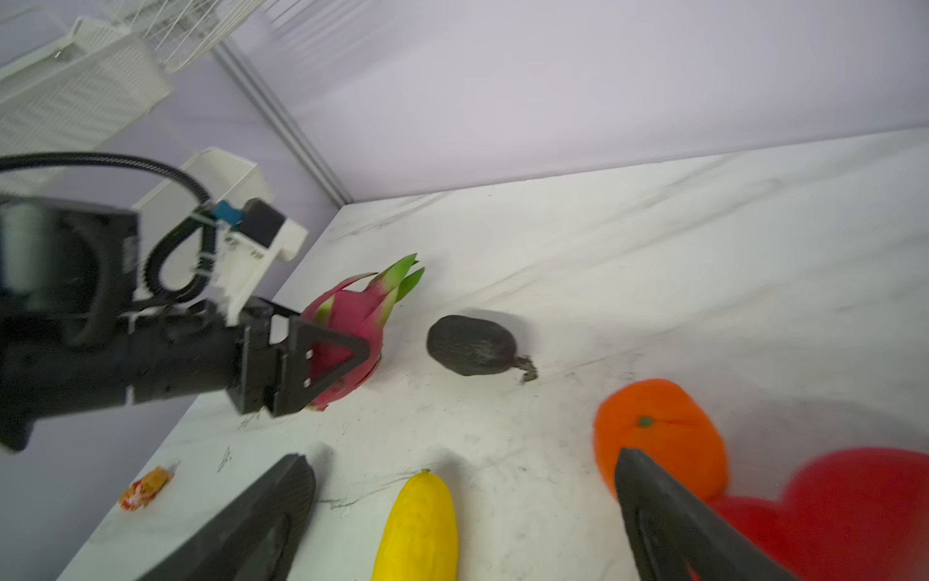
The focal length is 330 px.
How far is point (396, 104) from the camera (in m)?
0.521
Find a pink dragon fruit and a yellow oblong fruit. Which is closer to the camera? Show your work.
Pink dragon fruit: at (350, 311), depth ≈ 31.3 cm
Yellow oblong fruit: at (417, 553), depth ≈ 21.1 cm
Compare the depths: 21.1 < 31.3
Closer to the camera: yellow oblong fruit
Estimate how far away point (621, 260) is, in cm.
33.4
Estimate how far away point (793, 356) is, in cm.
22.5
